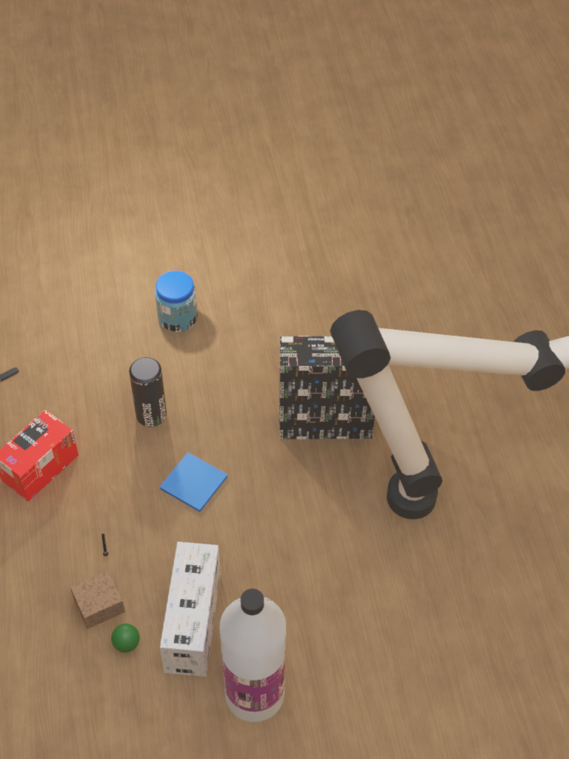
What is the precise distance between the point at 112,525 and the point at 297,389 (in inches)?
14.61

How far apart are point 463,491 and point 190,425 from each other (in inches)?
18.72

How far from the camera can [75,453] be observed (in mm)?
2019

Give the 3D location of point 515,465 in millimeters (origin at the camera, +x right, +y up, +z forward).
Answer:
(387, -145, 2030)

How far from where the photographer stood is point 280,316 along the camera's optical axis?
7.274ft

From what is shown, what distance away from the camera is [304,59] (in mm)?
2647

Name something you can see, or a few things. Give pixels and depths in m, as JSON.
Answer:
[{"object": "bottle", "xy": [253, 656], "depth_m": 1.576}]

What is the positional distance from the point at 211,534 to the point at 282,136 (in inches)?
37.00

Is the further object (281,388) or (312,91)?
(312,91)

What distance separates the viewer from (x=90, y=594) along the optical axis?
183.7 centimetres

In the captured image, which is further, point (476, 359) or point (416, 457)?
point (416, 457)

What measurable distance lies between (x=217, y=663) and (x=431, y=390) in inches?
24.47

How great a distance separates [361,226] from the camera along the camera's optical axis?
2.353m

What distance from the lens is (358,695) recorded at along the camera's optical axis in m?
1.789

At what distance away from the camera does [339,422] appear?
6.621 feet

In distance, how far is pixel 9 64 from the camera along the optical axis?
2.627 meters

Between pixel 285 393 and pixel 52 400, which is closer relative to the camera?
pixel 285 393

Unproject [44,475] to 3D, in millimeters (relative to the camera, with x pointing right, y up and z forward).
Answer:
(-392, -157, 1976)
